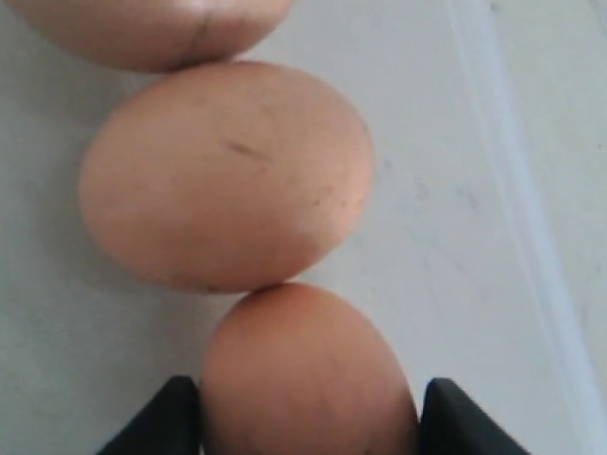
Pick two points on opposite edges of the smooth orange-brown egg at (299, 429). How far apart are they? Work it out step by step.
Physical size ≈ 3.7 cm
Opposite edges: (203, 429), (417, 429)
Size in the image = 417 - 203 = 214 px
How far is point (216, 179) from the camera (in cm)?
9.1
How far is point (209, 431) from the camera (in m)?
0.102
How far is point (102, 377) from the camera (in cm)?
12.2
